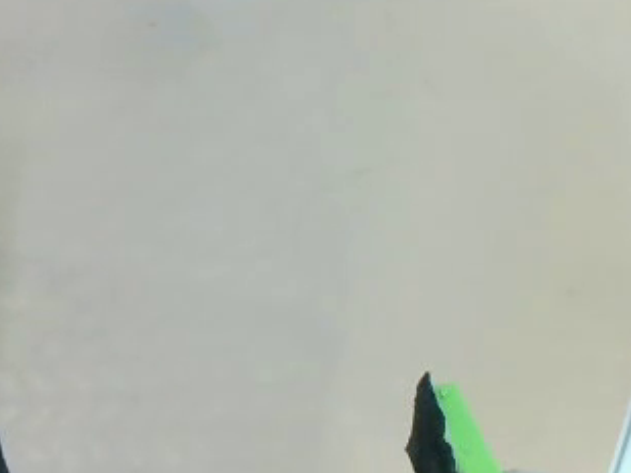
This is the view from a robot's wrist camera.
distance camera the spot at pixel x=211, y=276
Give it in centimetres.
30.6

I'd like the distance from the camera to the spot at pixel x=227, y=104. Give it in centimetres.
30.1

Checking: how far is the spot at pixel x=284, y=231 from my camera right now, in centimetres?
30.9

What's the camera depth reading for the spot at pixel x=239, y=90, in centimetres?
30.1

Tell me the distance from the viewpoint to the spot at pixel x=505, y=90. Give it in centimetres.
31.6

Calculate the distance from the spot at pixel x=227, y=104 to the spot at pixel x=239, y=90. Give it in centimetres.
0.8

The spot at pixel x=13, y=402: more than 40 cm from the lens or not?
no

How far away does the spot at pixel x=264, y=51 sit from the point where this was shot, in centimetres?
30.1

